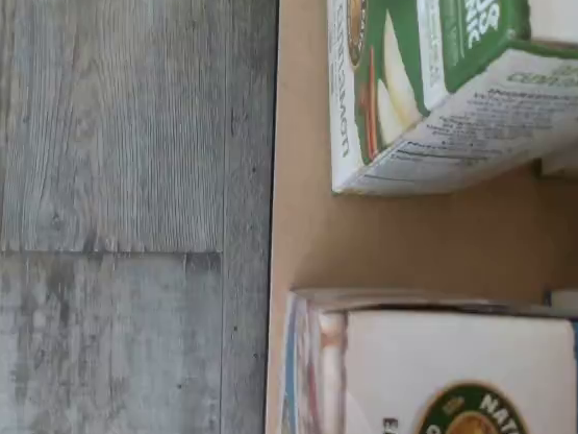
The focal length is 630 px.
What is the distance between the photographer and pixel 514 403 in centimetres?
11.3

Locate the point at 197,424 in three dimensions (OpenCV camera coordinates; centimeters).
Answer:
(-5.5, 12.4, 37.9)

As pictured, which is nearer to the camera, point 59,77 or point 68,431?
point 68,431

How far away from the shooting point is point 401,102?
190 millimetres

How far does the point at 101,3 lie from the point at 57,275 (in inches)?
6.83

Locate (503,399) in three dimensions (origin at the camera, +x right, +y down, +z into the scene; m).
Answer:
(0.039, 0.033, 0.113)

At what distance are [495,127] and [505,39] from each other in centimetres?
5.7

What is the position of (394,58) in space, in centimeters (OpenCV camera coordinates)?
(3.3, -4.9, 19.5)

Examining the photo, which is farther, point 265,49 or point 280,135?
point 265,49

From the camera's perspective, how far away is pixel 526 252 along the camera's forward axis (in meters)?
0.322

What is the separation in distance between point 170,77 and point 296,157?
5.02 inches

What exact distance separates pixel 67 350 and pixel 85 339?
0.040 feet

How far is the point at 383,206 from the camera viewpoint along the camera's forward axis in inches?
12.63

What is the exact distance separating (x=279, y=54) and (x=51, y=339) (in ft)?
0.701

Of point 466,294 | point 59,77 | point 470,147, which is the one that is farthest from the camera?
point 59,77

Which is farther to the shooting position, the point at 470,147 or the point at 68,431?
the point at 68,431

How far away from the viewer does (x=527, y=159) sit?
0.227 metres

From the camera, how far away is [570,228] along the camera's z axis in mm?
325

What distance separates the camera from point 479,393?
11.3 cm

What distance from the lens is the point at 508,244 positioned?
1.057 feet

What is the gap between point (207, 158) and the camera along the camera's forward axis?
0.400 meters

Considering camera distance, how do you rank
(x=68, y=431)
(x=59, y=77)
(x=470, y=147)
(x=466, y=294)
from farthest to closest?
(x=59, y=77), (x=68, y=431), (x=466, y=294), (x=470, y=147)
